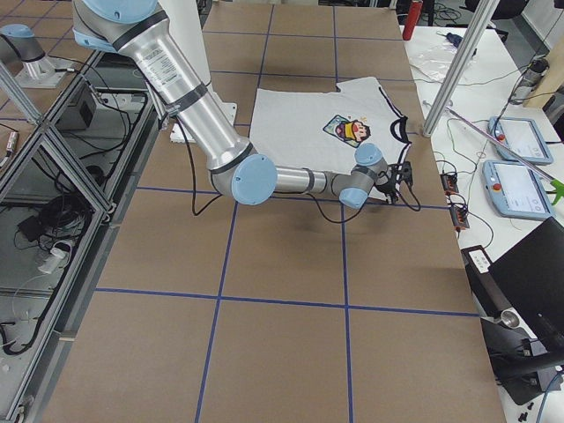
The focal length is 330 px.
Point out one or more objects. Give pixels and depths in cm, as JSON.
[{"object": "black laptop", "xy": [523, 288], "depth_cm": 90.9}, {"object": "folded dark plaid umbrella", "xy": [450, 37], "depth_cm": 208.7}, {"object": "white paper in plastic sleeve", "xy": [435, 57], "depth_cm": 197.6}, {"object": "metal reacher grabber tool", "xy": [504, 146], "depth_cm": 148.9}, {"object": "aluminium frame post", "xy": [482, 15], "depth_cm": 101.8}, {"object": "red cylinder bottle", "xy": [414, 13], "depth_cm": 198.7}]
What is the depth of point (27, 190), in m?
2.168
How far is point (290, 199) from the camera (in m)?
1.240
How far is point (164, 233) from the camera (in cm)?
115.5
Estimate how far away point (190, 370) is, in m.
0.908
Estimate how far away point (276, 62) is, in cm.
177.8
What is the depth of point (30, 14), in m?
2.125
